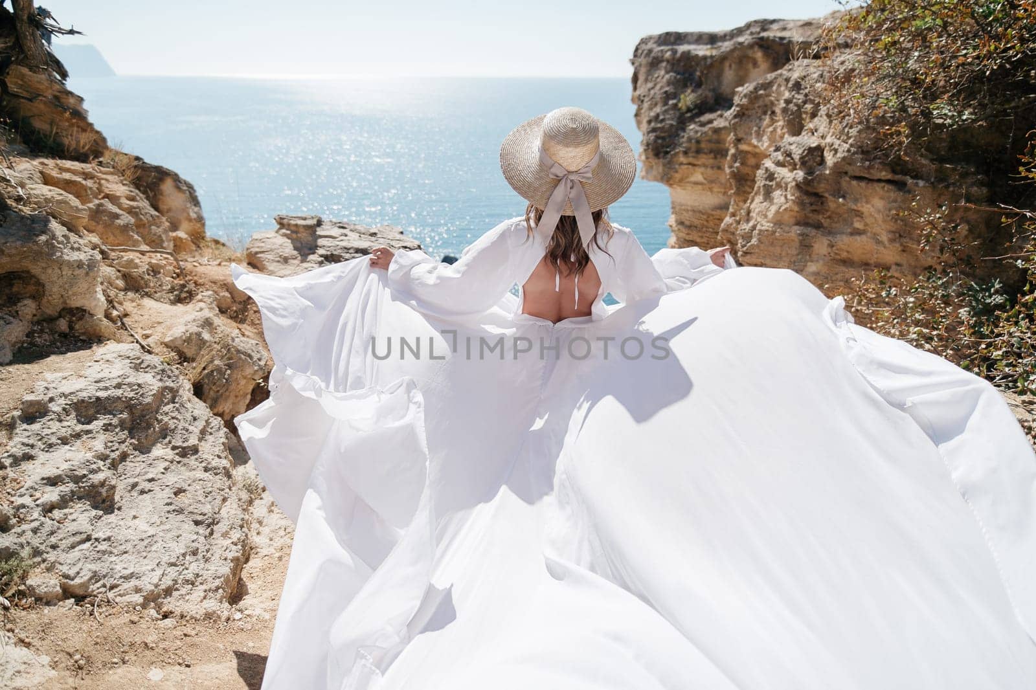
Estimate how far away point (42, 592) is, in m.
2.340
